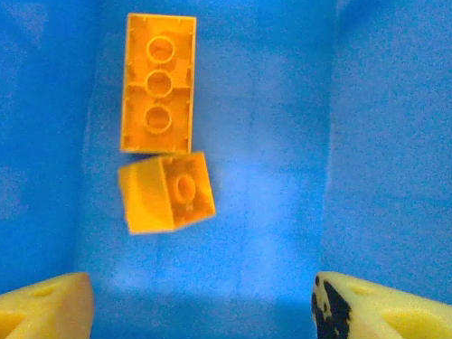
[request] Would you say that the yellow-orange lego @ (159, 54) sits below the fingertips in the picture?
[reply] No.
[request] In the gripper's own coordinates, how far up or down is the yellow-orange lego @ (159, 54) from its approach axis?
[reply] You'd move 4.2 centimetres up.
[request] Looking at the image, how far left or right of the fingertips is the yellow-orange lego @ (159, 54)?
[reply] 1.9 centimetres to the left.
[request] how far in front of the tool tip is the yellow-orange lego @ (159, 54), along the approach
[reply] 10.2 centimetres ahead.
